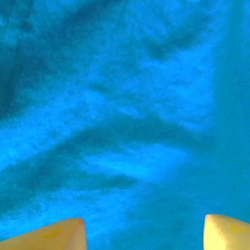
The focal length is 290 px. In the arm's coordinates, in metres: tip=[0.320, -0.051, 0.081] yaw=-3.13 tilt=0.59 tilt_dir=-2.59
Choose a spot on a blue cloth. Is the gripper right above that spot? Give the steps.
Blue cloth: at (145, 94)
Spot straight below the gripper: (82, 175)
Error right in the image ≈ 0.035 m
Error up in the image ≈ 0.040 m
Image right, in the arm's axes = (cos(yaw), sin(yaw)) = (cos(-3.13), sin(-3.13)) = (-1.000, -0.012)
Image up, in the arm's axes = (-sin(yaw), cos(yaw)) = (0.012, -1.000)
Move = error right × image right + error up × image up = 0.035 × (-1.000, -0.012) + 0.040 × (0.012, -1.000) = (-0.035, -0.040) m
Goal = tip + move = (0.320, -0.051) + (-0.035, -0.040) = (0.285, -0.091) m
Distance to move = √((-0.035)² + (-0.040)²) = 0.053 m
Lined up (within 0.02 m)? 0.053 ≥ 0.02, so no
